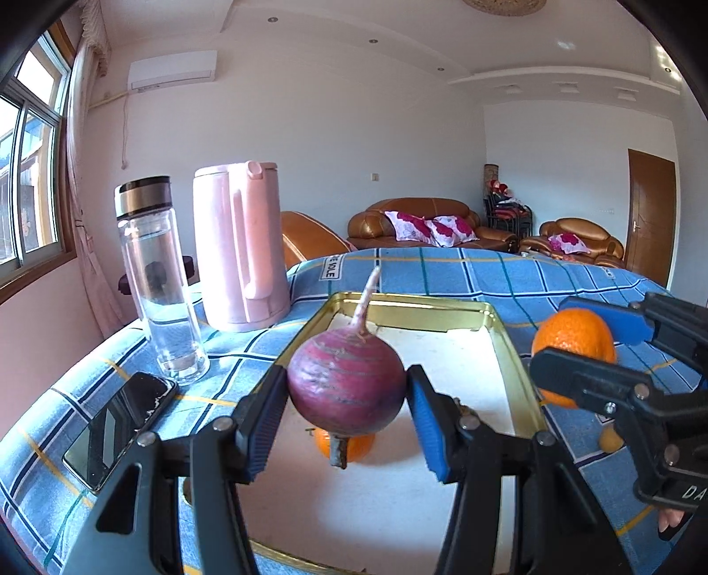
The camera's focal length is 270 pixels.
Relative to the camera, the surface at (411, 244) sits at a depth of 228 cm.
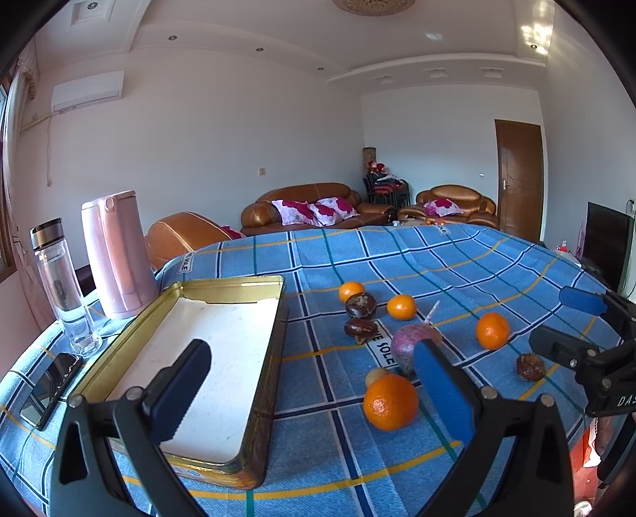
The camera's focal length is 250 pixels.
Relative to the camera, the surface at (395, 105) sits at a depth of 358 cm.
